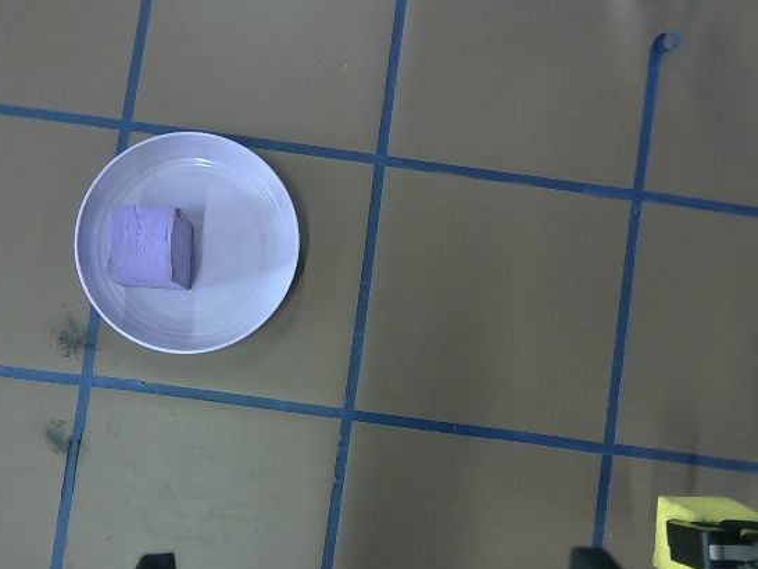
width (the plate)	199 millimetres
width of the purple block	73 millimetres
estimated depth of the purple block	531 millimetres
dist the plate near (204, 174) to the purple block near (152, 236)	98 millimetres
